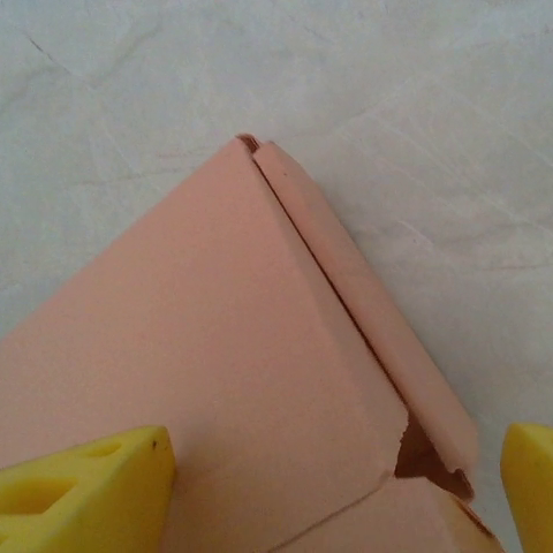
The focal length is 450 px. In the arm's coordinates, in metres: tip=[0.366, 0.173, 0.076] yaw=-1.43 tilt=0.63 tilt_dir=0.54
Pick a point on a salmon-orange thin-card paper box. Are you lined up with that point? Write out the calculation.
Salmon-orange thin-card paper box: pixel (233, 323)
Going straight down, the gripper lands at: (335, 448)
Offset right in the picture ≈ -0.026 m
Offset up in the picture ≈ 0.026 m
Picture right, in the arm's axes = (cos(yaw), sin(yaw)) = (cos(-1.43), sin(-1.43)) = (0.140, -0.990)
Picture up, in the arm's axes = (-sin(yaw), cos(yaw)) = (0.990, 0.140)
Move = offset right × picture right + offset up × picture up = -0.026 × (0.140, -0.990) + 0.026 × (0.990, 0.140) = (0.022, 0.029) m
New position = tip + move = (0.366, 0.173) + (0.022, 0.029) = (0.388, 0.202) m
Length of the move = √(0.022² + 0.029²) = 0.036 m
Lined up (within 0.02 m)? 0.036 ≥ 0.02, so no
